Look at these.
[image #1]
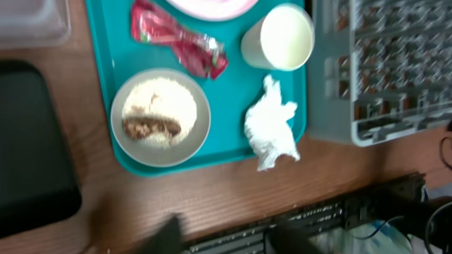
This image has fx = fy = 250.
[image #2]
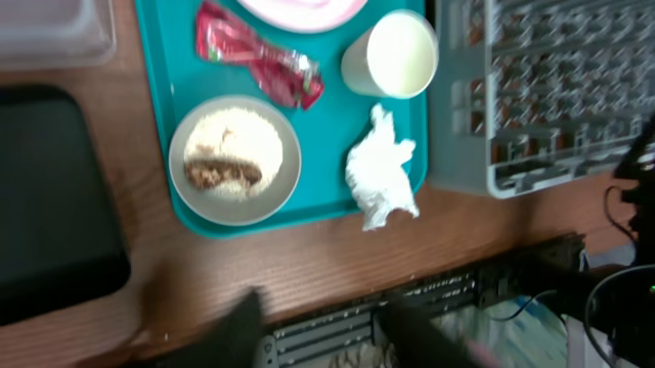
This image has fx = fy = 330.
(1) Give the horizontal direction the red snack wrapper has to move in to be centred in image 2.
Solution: right
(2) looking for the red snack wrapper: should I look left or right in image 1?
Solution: left
